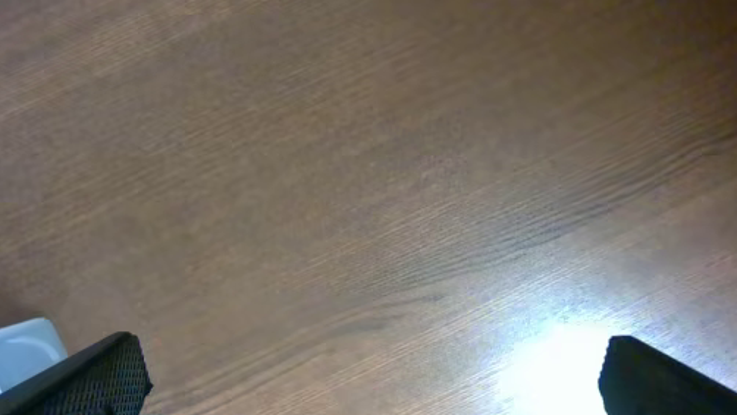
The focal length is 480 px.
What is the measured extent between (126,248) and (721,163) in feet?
1.614

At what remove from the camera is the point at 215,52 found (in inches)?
14.53

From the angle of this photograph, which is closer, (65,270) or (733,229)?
(65,270)

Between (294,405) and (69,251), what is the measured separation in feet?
0.694

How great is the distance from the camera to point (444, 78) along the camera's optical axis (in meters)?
0.381

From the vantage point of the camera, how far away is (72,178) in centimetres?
36.5

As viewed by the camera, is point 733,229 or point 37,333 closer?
point 37,333

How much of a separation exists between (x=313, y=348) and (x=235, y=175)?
15.0 centimetres

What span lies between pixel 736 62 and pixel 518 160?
0.209 metres

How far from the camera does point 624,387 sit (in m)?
0.088

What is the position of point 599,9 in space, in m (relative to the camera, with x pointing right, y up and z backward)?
(0.193, 0.166, -0.387)

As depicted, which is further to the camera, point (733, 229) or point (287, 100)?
point (733, 229)

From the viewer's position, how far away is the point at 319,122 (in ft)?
1.234

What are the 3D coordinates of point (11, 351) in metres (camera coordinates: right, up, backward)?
(-0.256, -0.103, -0.343)

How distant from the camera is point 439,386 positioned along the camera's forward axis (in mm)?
389

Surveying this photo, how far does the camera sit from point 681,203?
0.397 metres

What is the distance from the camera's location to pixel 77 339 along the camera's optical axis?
0.370 metres

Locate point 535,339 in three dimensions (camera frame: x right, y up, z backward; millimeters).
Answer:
(136, -107, -393)

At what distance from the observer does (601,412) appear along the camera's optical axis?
1.309 ft

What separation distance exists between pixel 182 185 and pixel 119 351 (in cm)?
30.4

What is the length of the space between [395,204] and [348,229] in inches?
1.67
